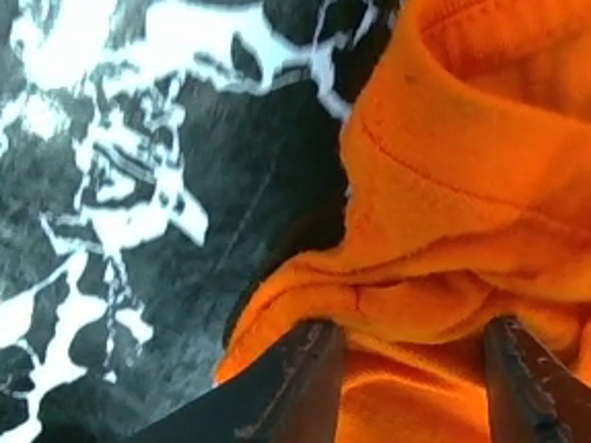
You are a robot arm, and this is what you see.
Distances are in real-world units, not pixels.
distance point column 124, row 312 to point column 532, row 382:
8.0cm
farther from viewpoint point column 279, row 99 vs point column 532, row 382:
Point column 279, row 99
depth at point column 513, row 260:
13.2cm
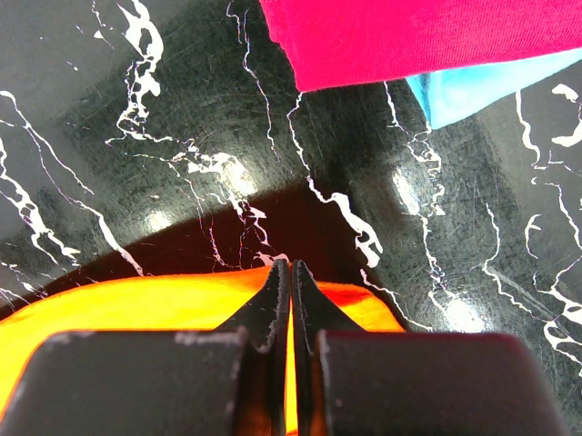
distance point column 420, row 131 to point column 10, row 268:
28.6cm
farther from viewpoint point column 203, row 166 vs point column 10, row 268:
Point column 10, row 268
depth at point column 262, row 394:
5.6cm
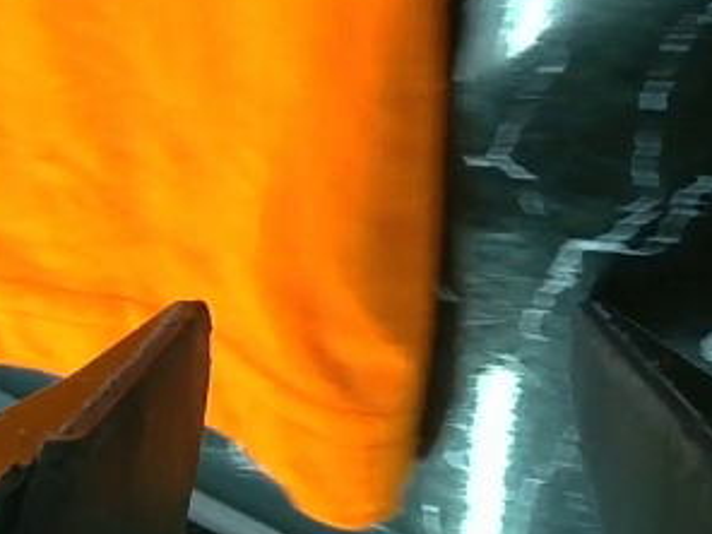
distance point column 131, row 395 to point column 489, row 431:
8.3cm
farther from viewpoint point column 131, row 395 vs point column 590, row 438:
Point column 590, row 438
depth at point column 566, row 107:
13.6cm
